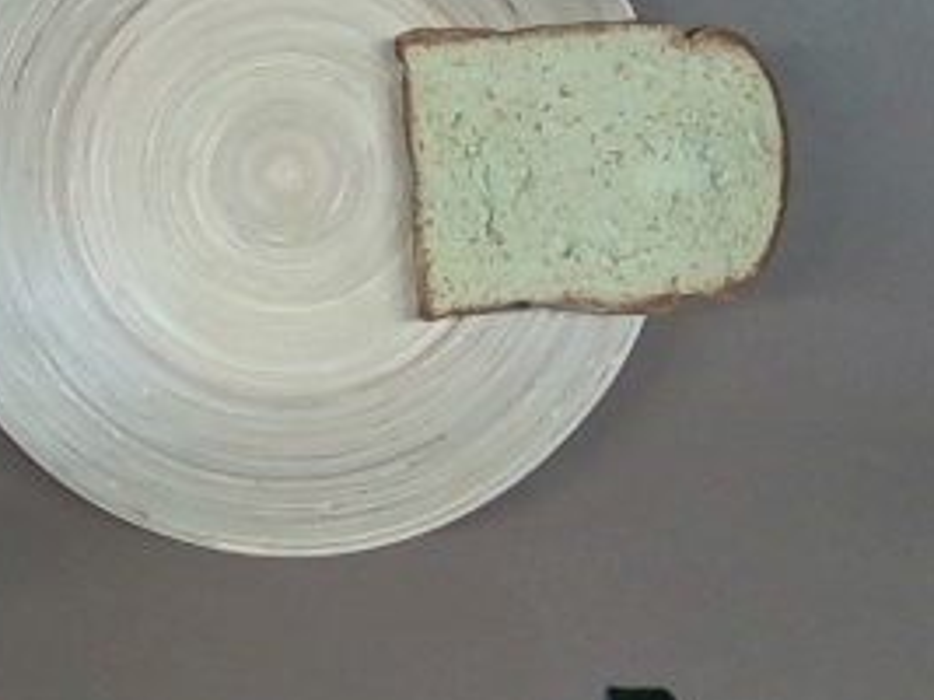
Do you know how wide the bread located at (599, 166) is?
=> 0.14 meters.
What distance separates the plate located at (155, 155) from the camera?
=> 0.56 meters.
